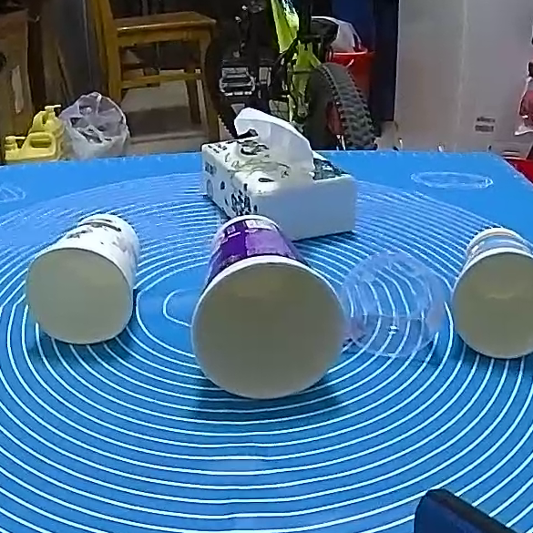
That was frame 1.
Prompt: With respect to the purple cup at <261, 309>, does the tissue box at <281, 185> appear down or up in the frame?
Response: up

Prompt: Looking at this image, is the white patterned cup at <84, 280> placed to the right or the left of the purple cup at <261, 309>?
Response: left

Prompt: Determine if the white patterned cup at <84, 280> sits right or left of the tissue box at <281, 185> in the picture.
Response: left

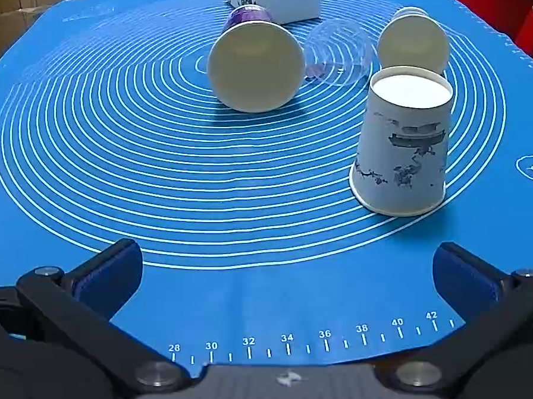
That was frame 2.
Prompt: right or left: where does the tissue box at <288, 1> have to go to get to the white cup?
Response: right

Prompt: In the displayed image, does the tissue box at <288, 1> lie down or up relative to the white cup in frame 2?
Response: up

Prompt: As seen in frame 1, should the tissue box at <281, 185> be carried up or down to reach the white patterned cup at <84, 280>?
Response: down

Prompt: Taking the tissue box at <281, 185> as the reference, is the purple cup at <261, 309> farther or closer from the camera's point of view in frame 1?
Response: closer

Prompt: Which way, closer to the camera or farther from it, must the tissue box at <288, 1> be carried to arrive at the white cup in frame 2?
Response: closer

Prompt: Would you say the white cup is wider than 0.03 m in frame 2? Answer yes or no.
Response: yes

